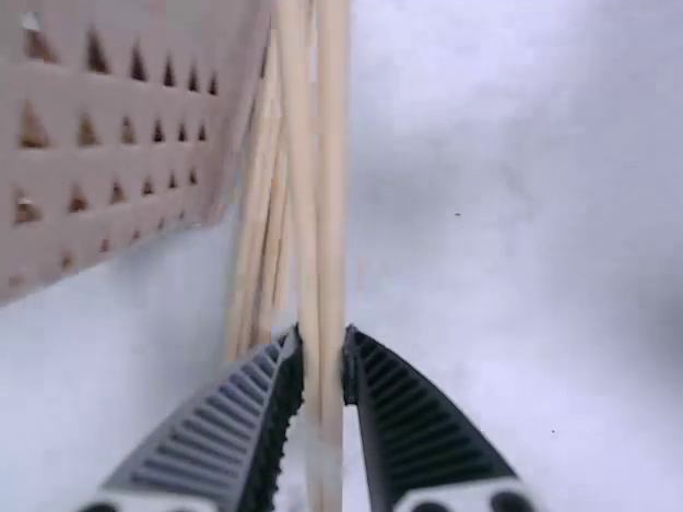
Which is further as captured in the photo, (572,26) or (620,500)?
(620,500)

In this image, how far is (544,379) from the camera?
207mm

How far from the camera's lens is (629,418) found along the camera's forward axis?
0.687 ft

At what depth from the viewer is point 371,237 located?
0.636 ft

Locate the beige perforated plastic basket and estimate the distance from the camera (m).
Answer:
[99, 159], 0.112 m

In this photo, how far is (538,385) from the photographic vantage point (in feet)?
0.682

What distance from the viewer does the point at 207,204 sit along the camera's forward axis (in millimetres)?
188

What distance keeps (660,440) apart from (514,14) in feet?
0.594

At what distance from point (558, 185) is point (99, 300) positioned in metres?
0.190

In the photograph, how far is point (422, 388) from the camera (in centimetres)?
10.8

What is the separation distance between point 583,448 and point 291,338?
0.512 ft

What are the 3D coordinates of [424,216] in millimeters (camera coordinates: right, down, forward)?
(32, -15, 189)

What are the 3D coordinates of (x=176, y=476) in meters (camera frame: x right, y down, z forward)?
(-0.028, 0.037, 0.084)

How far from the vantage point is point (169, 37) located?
12.1 centimetres

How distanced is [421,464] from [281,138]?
129 mm

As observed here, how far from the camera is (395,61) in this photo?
0.567 ft
